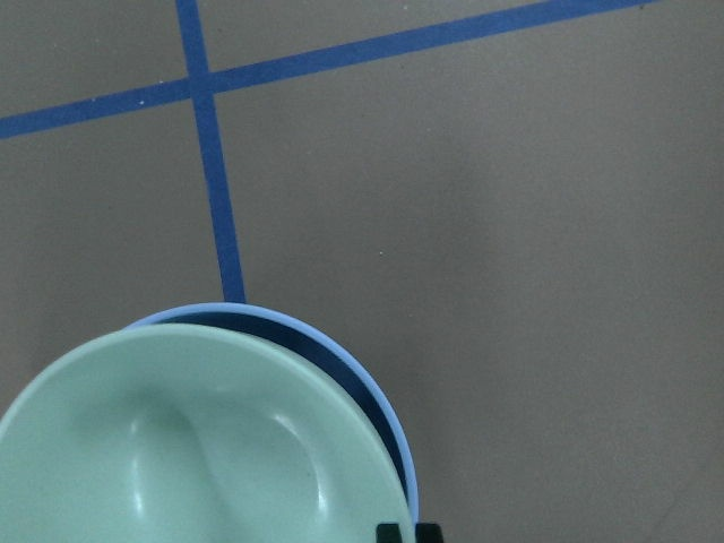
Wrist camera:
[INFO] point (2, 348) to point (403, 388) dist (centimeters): 18.5
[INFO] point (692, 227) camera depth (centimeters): 21.9
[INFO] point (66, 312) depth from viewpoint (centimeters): 23.9
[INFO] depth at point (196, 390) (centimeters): 19.1
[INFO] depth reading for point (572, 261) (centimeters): 22.2
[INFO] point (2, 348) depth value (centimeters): 24.1
